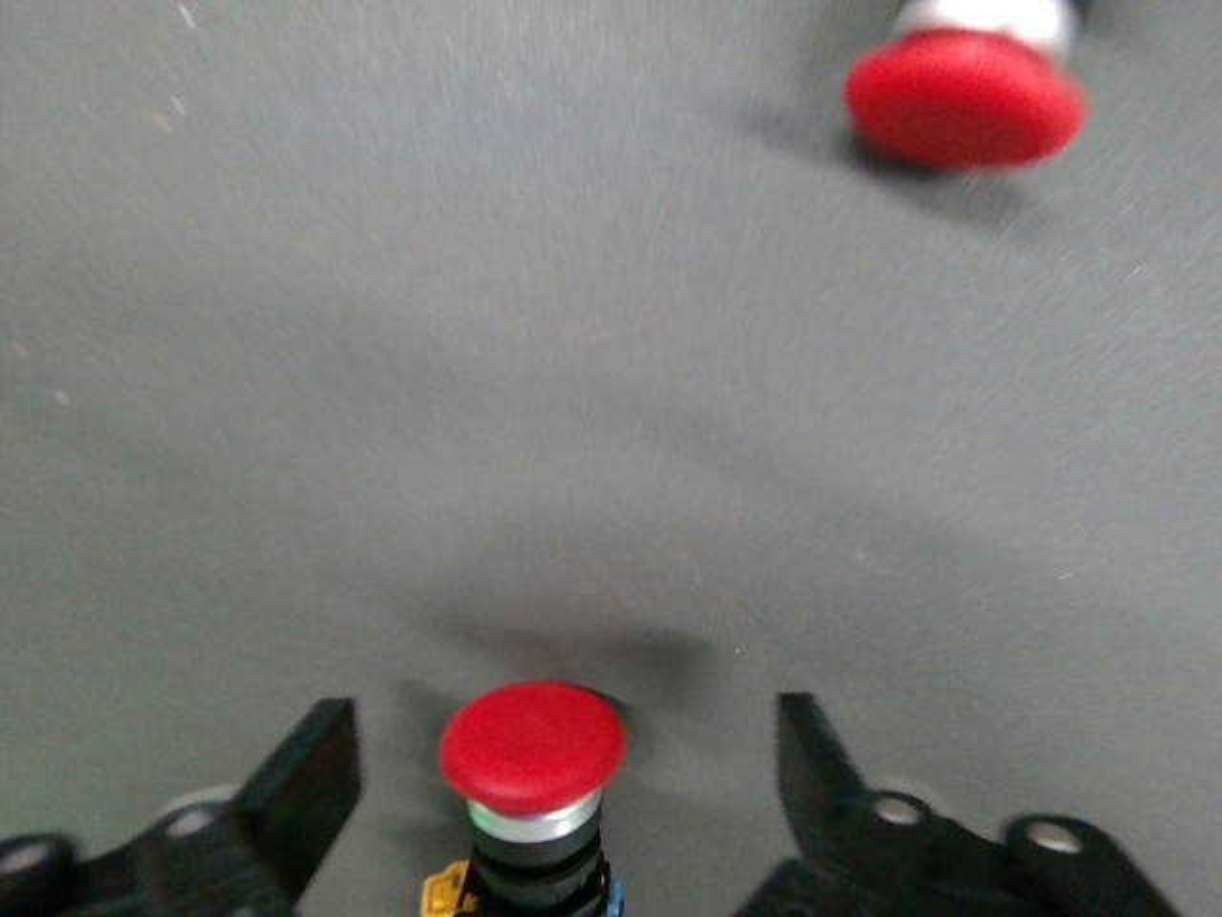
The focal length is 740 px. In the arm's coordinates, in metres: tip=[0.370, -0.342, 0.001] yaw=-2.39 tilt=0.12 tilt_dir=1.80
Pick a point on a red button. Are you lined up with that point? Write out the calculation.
Red button: pixel (531, 746)
Going straight down, the gripper lands at: (570, 746)
Error right in the image: about -0.006 m
Error up in the image: about 0.010 m
Image right, in the arm's axes = (cos(yaw), sin(yaw)) = (cos(-2.39), sin(-2.39)) = (-0.731, -0.683)
Image up, in the arm's axes = (-sin(yaw), cos(yaw)) = (0.683, -0.731)
Move = error right * image right + error up * image up = -0.006 * (-0.731, -0.683) + 0.010 * (0.683, -0.731) = (0.011, -0.003) m
New position = tip + move = (0.370, -0.342) + (0.011, -0.003) = (0.381, -0.345) m
Length of the move = sqrt(0.011^2 + (-0.003)^2) = 0.011 m
Lined up (within 0.02 m)? 0.011 < 0.02, so yes
